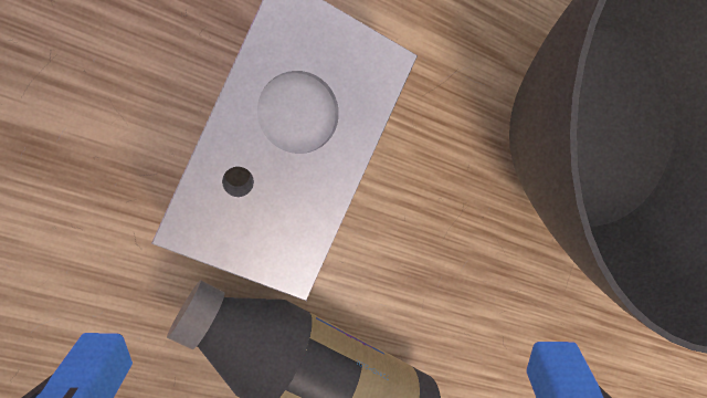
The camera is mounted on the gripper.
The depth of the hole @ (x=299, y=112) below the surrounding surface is 0.6 cm.
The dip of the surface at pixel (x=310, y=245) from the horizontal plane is 0°.
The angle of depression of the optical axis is 74°.
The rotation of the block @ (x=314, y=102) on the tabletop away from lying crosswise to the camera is 65°.
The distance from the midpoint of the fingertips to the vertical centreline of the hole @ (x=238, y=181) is 4.4 cm.
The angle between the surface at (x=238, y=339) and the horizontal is 27°.
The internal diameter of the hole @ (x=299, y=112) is 3.5 cm.
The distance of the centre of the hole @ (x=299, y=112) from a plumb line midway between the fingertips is 6.9 cm.
